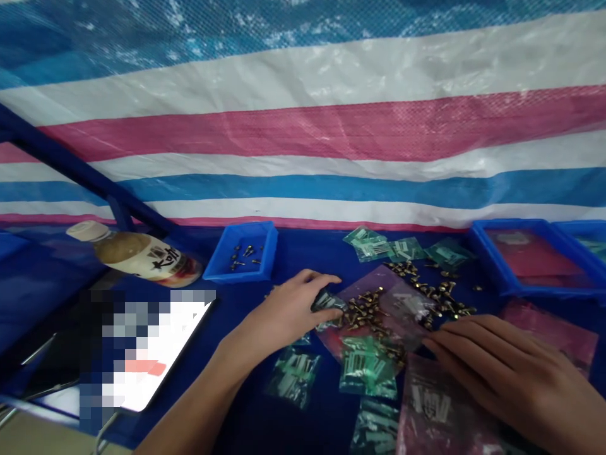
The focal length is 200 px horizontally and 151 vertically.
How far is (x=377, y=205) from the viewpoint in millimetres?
353

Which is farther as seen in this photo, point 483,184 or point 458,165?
point 483,184

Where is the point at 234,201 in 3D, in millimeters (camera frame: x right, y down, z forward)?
(-147, -74, 451)

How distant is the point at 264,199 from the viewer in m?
0.429

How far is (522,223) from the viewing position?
283 millimetres

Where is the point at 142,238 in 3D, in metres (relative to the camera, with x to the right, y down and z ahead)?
(-0.226, 0.020, 0.307)

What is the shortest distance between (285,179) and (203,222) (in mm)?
272

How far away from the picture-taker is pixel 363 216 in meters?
0.376

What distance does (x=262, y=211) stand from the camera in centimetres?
44.8

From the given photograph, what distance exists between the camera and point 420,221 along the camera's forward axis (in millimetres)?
350

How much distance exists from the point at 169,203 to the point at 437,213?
56.6cm

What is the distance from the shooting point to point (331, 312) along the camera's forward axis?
0.861 ft

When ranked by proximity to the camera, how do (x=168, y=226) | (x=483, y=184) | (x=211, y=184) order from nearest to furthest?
1. (x=483, y=184)
2. (x=211, y=184)
3. (x=168, y=226)

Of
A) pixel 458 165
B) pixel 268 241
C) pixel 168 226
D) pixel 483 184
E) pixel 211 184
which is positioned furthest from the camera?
pixel 168 226

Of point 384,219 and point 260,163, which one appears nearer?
point 260,163

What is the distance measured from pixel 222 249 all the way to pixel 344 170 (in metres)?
0.276

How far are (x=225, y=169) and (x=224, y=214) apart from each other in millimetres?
151

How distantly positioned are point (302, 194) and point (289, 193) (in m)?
0.026

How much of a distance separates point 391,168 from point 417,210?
142mm

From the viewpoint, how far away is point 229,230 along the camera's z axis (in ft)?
1.332

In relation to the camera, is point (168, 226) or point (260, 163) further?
point (168, 226)

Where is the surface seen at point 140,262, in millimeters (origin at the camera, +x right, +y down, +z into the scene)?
(-224, 64, 301)

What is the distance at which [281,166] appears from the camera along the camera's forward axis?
31.9cm
